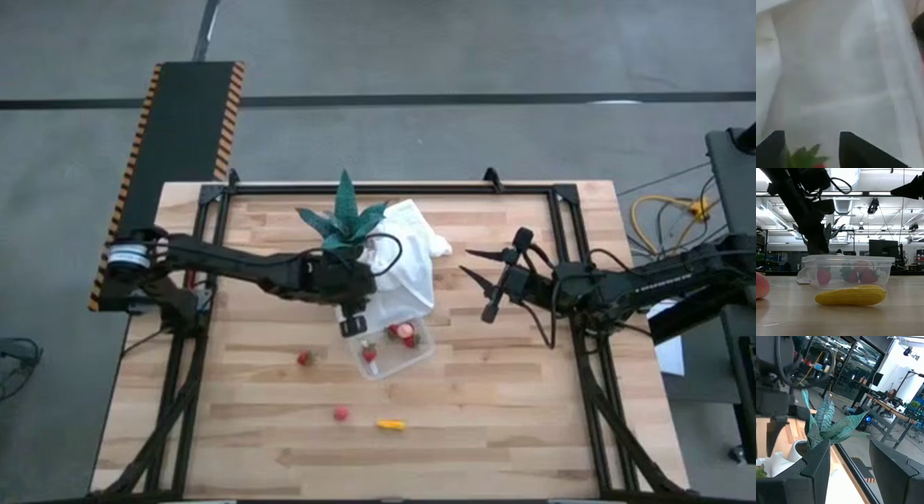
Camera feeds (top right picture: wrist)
**Quick one: depth of pixel (910, 28), in inches?**
about 8.2 inches

**Pixel (838, 131) closer than 10 inches to the lens? Reply YES or NO.**
YES

**Where along the depth axis is pixel (892, 2), counting from the camera, in inches?**
about 8.4 inches

